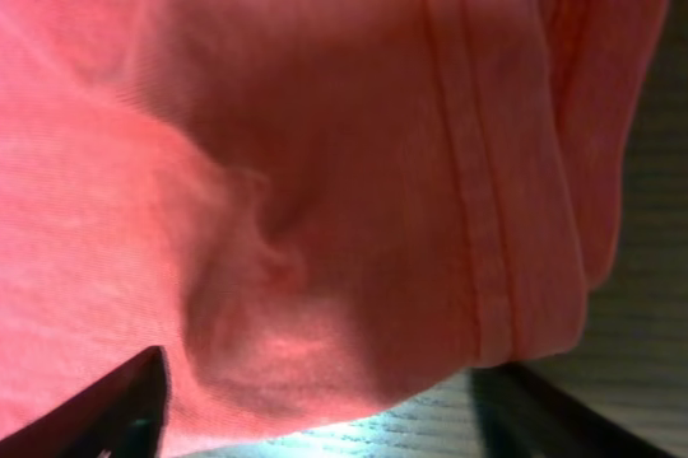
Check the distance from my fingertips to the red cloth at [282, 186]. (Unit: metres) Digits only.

0.04

